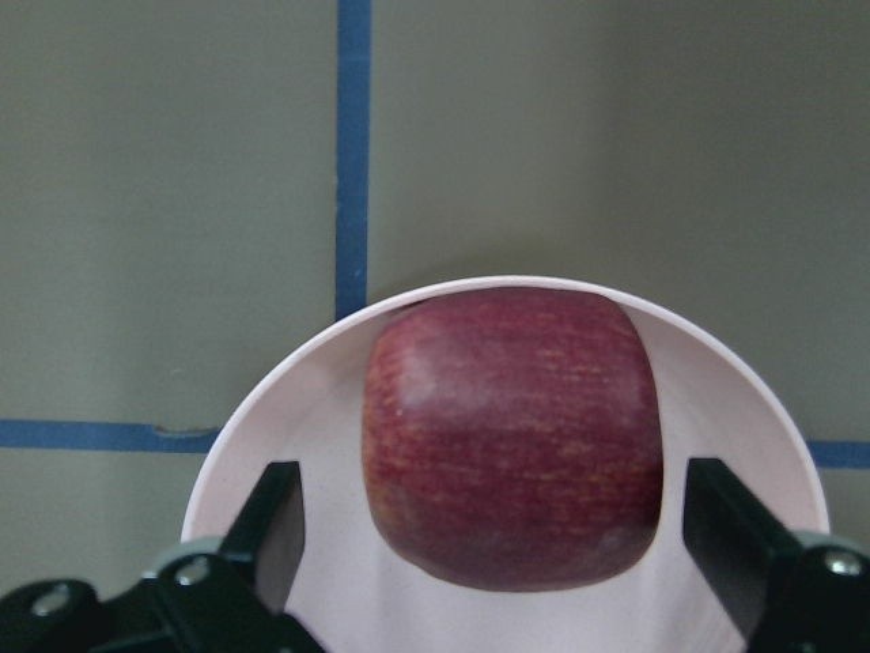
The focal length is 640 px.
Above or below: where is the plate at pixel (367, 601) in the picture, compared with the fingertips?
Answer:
The plate at pixel (367, 601) appears below the fingertips in the picture.
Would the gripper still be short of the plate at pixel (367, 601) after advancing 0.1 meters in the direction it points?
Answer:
No.
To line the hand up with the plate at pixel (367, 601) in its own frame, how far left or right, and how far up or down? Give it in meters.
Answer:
The sideways and vertical offset from the gripper's axis to the plate at pixel (367, 601) is 0.039 meters left and 0.065 meters down.
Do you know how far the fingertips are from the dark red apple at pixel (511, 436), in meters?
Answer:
Measured from the fingertips, the dark red apple at pixel (511, 436) is 0.038 meters away.
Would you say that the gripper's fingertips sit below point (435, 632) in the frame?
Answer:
No.
